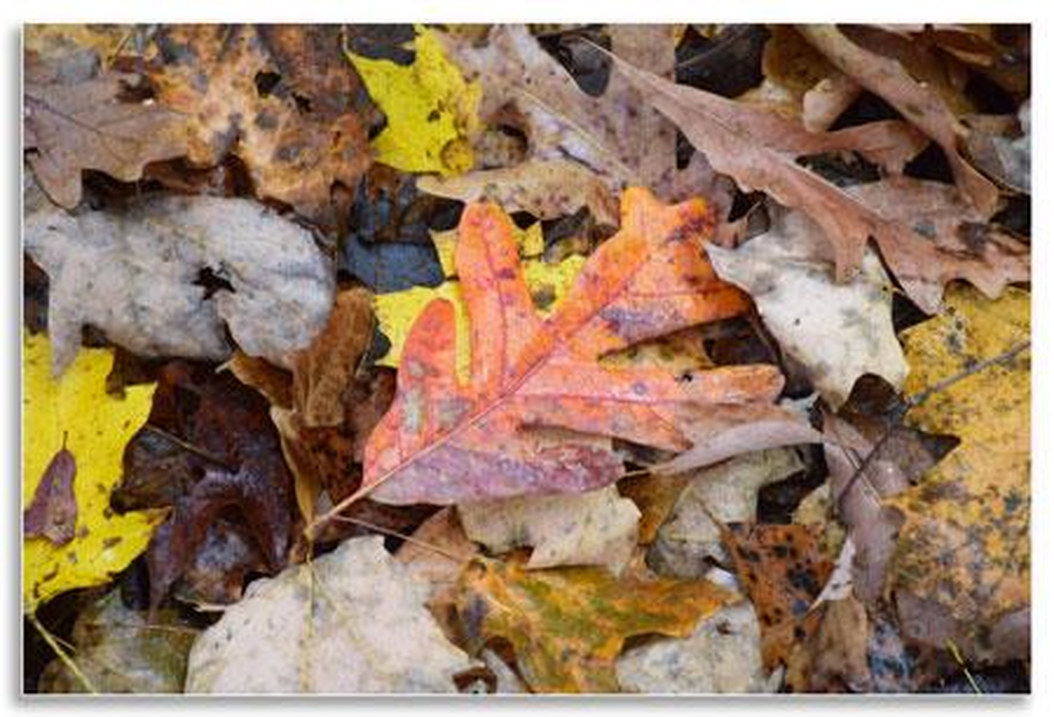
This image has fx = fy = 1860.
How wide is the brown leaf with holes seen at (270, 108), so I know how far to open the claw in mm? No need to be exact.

93

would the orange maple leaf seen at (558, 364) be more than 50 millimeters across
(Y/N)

Y

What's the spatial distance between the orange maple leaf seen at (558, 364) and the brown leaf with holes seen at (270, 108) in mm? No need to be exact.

147

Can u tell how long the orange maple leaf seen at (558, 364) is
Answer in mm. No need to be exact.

170

